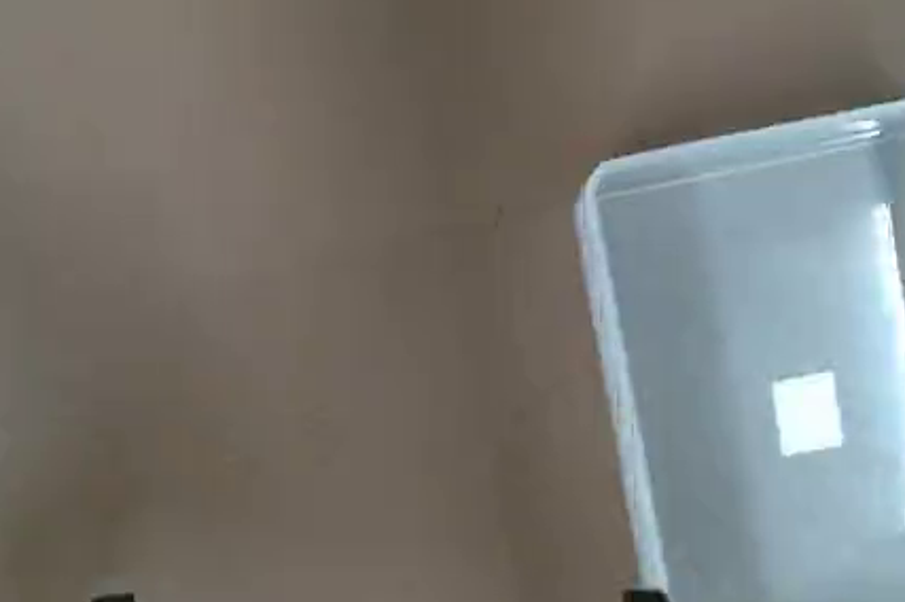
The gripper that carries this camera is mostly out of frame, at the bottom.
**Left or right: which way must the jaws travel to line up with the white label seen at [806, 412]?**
For the white label seen at [806, 412], it's right.

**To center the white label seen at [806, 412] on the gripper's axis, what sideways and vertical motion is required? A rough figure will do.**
It's 0.22 m to the right and 0.04 m down in the gripper's frame.

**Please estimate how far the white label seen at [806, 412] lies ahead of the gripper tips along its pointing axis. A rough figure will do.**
About 0.32 m.

